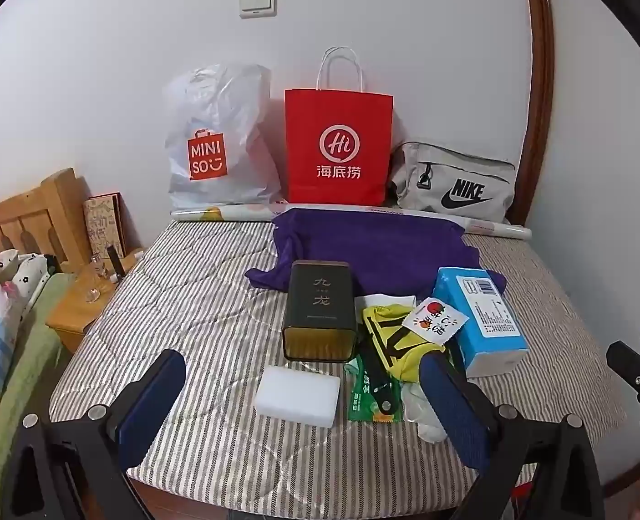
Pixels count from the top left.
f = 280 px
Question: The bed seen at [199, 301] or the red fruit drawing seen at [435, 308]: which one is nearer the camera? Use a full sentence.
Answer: Depth-wise, of the bed seen at [199, 301] and the red fruit drawing seen at [435, 308], the nearer is the red fruit drawing.

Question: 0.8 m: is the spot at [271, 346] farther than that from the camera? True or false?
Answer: False.

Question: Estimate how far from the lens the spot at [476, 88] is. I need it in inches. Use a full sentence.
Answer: The spot at [476, 88] sits 22.5 in from the camera.

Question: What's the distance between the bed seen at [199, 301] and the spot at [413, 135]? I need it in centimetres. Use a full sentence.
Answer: The straight-line distance between the bed seen at [199, 301] and the spot at [413, 135] is 64.3 cm.

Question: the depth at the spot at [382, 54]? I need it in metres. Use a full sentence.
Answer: The spot at [382, 54] sits 0.539 m from the camera.

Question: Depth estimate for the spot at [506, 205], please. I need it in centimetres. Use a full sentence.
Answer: The spot at [506, 205] has a depth from the camera of 60.5 cm.

